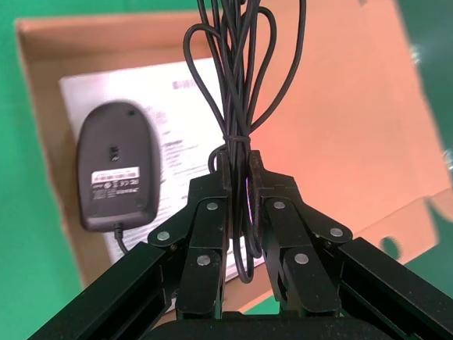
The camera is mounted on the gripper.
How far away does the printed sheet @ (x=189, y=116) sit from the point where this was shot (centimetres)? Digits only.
32.1

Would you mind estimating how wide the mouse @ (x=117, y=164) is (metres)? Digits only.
0.060

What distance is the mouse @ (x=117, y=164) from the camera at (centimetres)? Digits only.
25.3

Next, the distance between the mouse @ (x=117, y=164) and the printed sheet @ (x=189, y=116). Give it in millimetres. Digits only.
94

